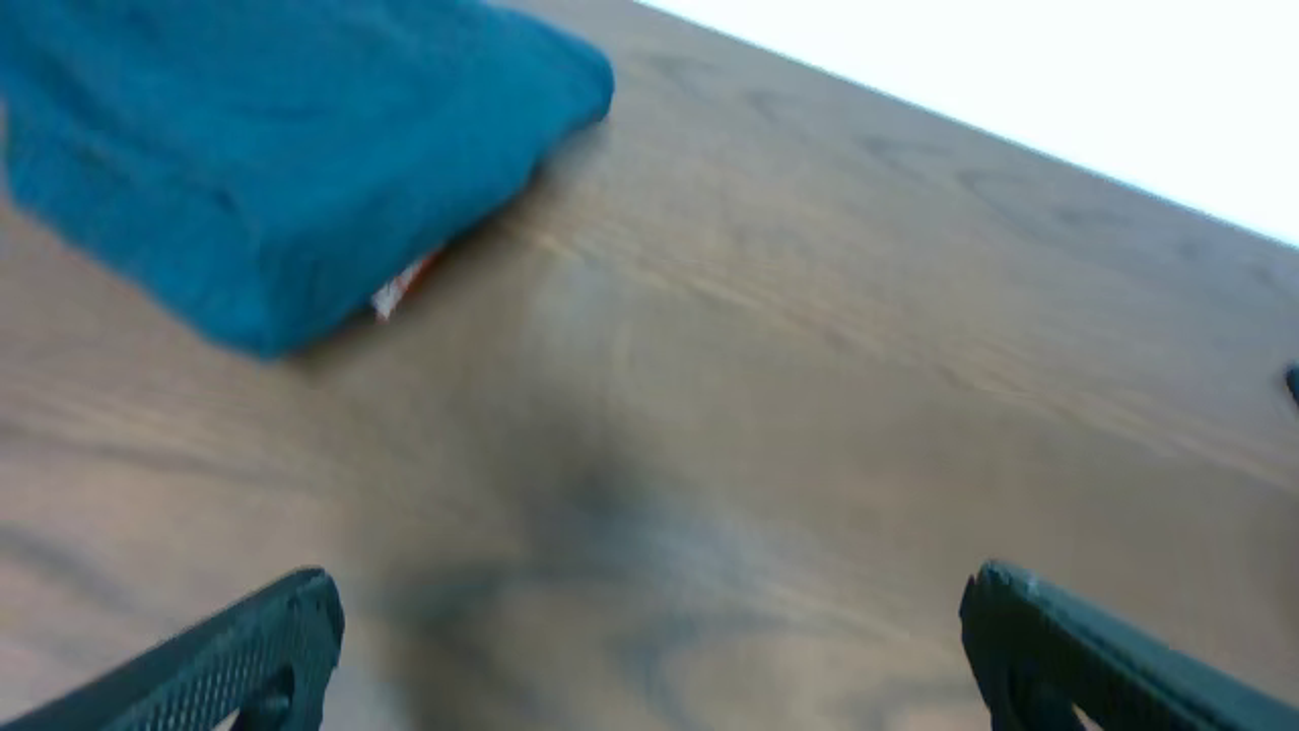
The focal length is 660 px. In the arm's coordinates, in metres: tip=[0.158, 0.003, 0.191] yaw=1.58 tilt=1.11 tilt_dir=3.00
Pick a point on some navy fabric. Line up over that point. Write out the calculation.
Navy fabric: pixel (264, 143)
Going straight down, the gripper lands: below the image
Offset right in the image ≈ -0.130 m
Offset up in the image ≈ 0.192 m
Image right, in the arm's axes = (cos(yaw), sin(yaw)) = (cos(1.58), sin(1.58)) = (-0.009, 1.000)
Image up, in the arm's axes = (-sin(yaw), cos(yaw)) = (-1.000, -0.009)
Move = offset right * image right + offset up * image up = -0.130 * (-0.009, 1.000) + 0.192 * (-1.000, -0.009) = (-0.191, -0.132) m
Target = tip + move = (0.158, 0.003) + (-0.191, -0.132) = (-0.033, -0.129) m
Length of the move = sqrt((-0.191)^2 + (-0.132)^2) = 0.232 m
Lined up before moving (within 0.02 m)? 0.232 >= 0.02, so no
